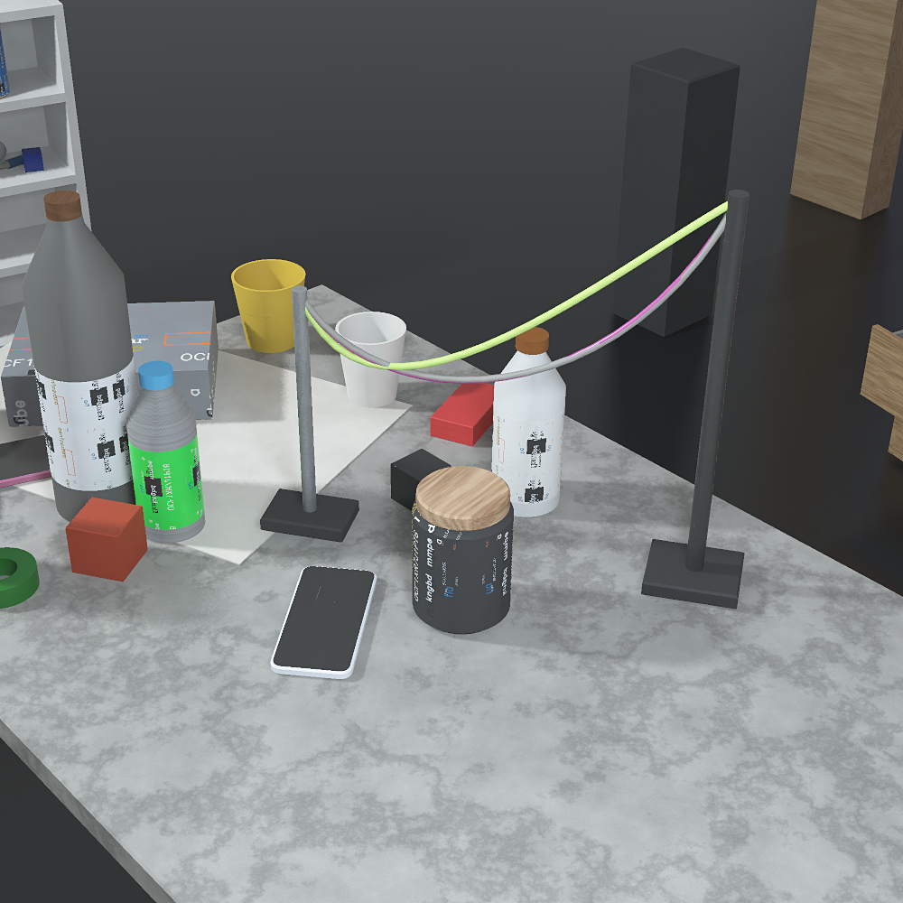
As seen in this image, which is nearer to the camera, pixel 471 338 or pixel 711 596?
pixel 711 596

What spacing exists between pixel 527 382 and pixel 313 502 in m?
0.229

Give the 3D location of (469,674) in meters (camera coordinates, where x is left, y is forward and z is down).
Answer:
(-0.014, 1.248, 0.184)

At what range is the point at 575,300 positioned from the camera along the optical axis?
1.237 meters

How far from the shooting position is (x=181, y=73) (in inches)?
185.52

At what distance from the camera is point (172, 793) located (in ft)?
3.714

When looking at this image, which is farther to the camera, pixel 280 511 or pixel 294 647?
pixel 280 511

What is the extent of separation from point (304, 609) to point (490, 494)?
19.5 centimetres

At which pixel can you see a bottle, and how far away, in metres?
[529, 428], 1.388 metres

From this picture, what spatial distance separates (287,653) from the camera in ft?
4.122

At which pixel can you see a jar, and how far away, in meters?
[461,549], 1.237 meters

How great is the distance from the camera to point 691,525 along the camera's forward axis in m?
1.323

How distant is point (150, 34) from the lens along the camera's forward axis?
16.540 feet

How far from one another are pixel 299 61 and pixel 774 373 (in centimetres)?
229.9

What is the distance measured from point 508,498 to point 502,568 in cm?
6.1

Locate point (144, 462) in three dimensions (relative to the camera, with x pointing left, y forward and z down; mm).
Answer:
(274, 1353, 10)

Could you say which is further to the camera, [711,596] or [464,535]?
[711,596]

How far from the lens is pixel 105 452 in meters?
1.379

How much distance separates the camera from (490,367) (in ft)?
10.352
